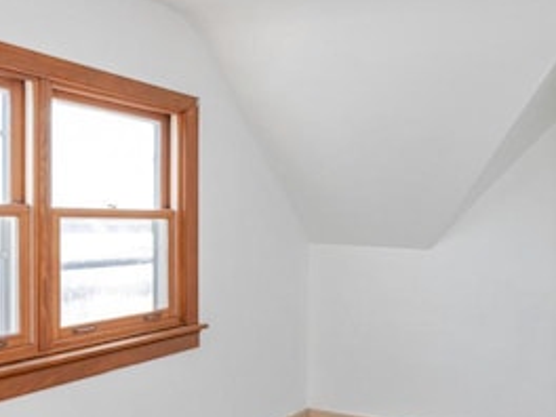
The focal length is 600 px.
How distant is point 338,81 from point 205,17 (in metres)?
0.72

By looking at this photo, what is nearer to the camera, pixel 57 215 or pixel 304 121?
pixel 57 215

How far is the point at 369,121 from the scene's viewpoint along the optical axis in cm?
308

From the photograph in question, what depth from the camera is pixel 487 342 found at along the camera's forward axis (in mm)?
3398

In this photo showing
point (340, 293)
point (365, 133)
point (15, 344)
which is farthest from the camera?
point (340, 293)

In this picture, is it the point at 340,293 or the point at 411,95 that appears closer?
the point at 411,95

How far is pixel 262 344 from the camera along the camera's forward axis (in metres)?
3.70

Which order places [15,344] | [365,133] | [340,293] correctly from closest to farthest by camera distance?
[15,344] → [365,133] → [340,293]

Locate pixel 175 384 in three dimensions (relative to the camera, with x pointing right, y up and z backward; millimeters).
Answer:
(-482, -884, -3113)

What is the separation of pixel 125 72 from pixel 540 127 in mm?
2100

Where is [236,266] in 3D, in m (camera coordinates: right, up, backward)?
(-0.21, -0.34, -3.52)

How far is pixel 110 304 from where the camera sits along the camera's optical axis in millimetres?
2978

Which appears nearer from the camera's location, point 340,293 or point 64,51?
point 64,51

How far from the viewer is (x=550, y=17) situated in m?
2.32

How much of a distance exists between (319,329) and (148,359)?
143 cm

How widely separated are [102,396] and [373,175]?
1728 millimetres

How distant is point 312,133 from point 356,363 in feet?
5.18

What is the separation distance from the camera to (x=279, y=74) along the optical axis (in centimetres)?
317

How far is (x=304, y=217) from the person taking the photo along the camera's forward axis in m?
3.96

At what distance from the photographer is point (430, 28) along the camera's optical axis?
2604mm

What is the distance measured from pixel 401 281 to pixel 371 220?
1.52ft

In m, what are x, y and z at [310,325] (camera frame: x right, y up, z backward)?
(0.25, -0.80, -4.12)

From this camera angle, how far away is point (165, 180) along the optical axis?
10.6 ft
